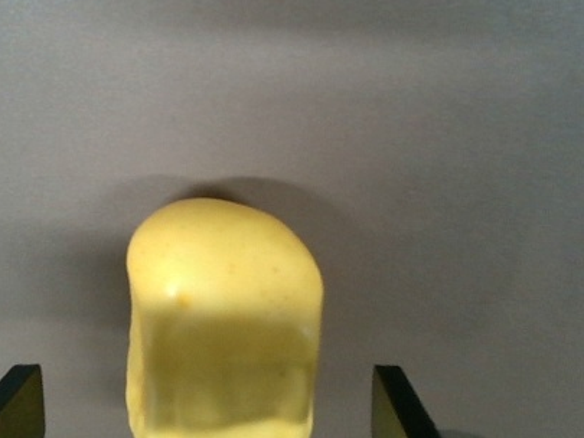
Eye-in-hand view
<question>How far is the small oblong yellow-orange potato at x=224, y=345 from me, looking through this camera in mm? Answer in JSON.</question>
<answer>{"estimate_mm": 122}</answer>
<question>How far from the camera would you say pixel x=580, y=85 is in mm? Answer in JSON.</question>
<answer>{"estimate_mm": 139}</answer>
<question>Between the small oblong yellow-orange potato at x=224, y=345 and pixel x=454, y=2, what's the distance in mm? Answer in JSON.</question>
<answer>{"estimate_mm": 93}</answer>
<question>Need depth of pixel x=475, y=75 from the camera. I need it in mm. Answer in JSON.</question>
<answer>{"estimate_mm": 137}</answer>
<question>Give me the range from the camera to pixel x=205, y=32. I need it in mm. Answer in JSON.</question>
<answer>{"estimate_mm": 128}</answer>
